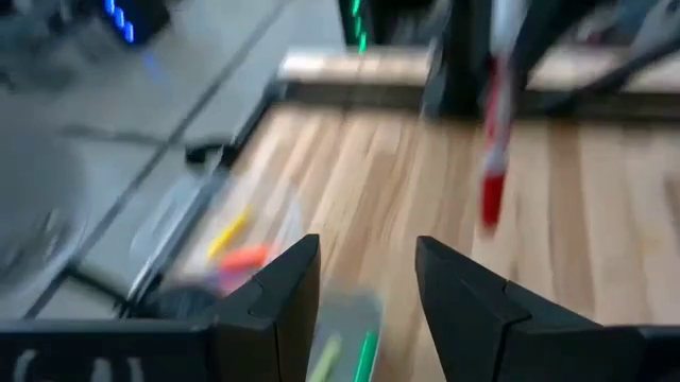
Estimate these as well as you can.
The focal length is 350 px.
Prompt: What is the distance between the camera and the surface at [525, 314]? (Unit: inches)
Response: 2.4

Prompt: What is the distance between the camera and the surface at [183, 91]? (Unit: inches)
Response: 100.1

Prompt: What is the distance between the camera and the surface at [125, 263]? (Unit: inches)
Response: 61.6

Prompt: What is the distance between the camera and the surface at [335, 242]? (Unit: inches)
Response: 18.9

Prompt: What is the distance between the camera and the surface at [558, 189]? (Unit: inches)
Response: 18.3

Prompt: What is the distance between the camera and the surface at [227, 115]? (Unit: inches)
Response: 88.5

